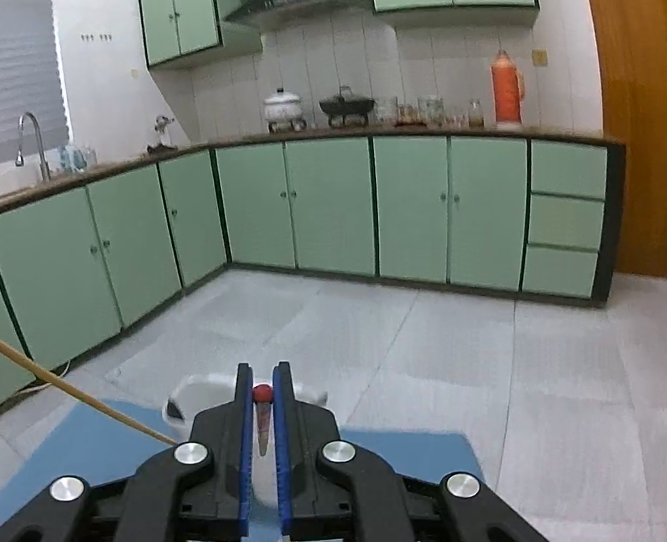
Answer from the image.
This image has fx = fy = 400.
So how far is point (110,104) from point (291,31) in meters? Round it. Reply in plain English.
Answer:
Around 1.2 meters.
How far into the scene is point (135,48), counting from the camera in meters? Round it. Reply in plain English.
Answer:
The depth is 2.1 meters.
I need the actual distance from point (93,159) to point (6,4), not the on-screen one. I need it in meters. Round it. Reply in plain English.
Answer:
Just about 1.1 meters.
